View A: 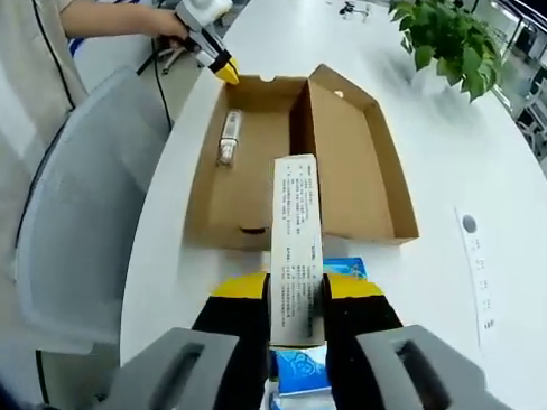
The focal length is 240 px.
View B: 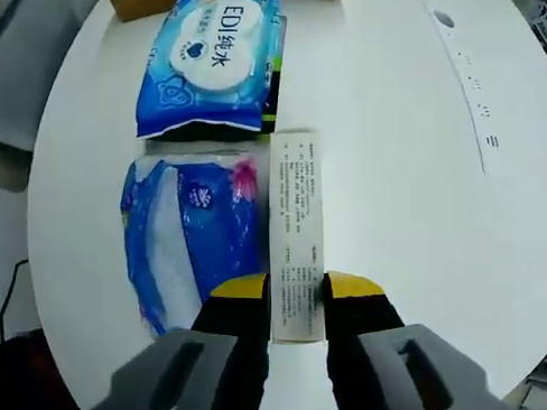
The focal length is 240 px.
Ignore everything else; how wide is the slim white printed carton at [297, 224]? Approx. 3cm.
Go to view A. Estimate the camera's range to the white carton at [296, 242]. Approx. 13cm.
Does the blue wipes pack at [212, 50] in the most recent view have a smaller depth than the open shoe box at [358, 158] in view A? Yes.
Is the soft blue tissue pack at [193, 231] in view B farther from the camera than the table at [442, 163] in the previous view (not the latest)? No.
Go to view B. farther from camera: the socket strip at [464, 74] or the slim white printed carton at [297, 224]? The socket strip.
